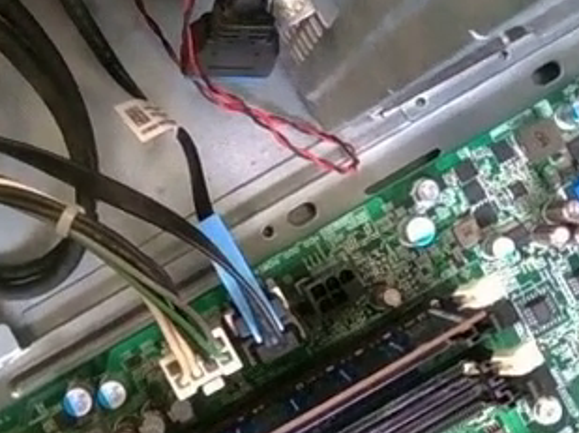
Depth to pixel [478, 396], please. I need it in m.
0.215 metres
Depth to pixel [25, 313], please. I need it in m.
0.216 metres
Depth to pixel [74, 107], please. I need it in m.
0.179 metres
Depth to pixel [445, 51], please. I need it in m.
0.123 metres
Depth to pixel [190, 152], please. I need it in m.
0.213 metres
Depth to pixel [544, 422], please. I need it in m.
0.223 metres
